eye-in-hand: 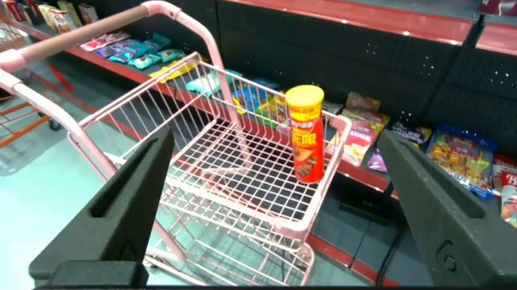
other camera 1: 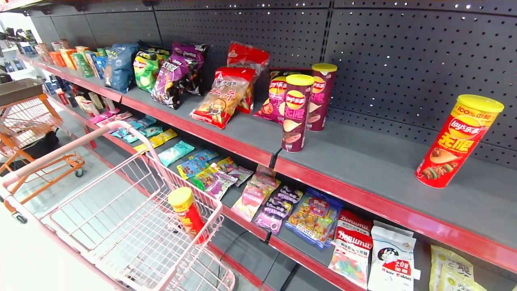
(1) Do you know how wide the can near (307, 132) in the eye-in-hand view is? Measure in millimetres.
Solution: 61 mm.
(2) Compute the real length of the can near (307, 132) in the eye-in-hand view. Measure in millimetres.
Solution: 210 mm.
